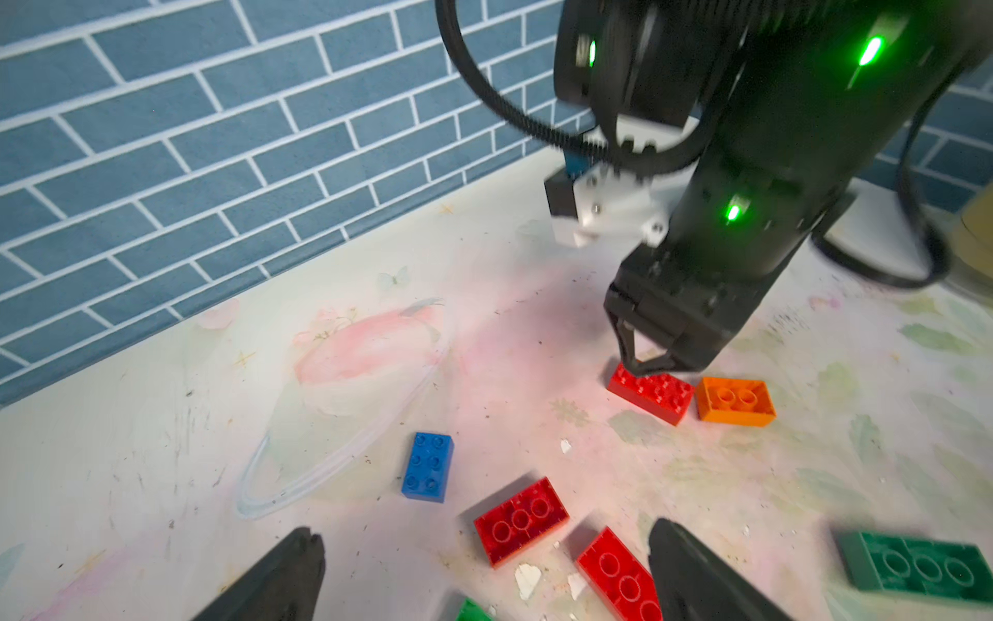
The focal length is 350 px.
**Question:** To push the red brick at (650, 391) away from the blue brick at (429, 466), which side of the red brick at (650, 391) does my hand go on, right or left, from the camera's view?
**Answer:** left

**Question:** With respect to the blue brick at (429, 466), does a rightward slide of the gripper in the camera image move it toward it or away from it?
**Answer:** away from it

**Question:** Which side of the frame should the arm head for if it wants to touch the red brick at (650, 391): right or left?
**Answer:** right

